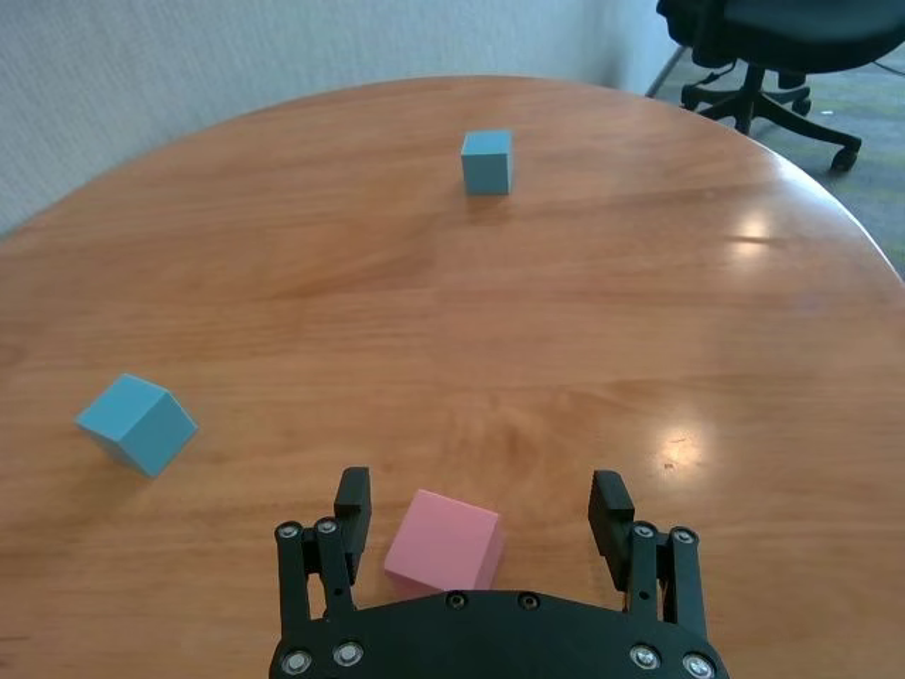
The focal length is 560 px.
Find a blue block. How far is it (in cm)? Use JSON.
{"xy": [485, 147], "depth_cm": 35.4}
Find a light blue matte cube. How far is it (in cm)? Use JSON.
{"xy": [136, 418], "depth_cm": 23.5}
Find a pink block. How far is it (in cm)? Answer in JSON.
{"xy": [447, 543], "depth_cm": 17.7}
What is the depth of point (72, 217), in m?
0.430
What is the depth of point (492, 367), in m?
0.268
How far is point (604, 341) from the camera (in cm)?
27.0
